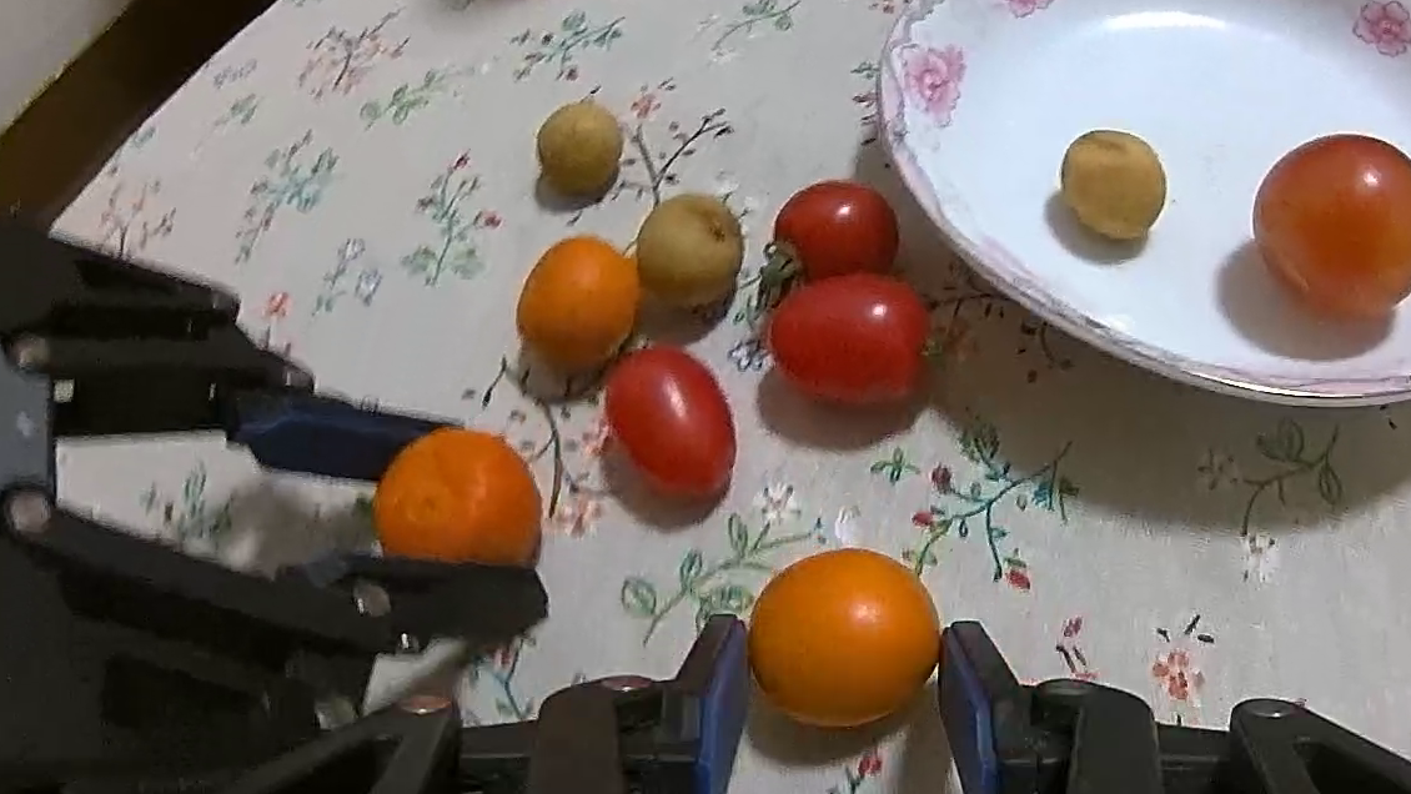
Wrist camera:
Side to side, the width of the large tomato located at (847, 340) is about 34 mm.
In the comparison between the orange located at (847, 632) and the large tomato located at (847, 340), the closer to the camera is the orange.
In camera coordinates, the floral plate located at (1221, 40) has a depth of 247 mm.
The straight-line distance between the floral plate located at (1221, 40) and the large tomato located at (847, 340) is 160 mm.
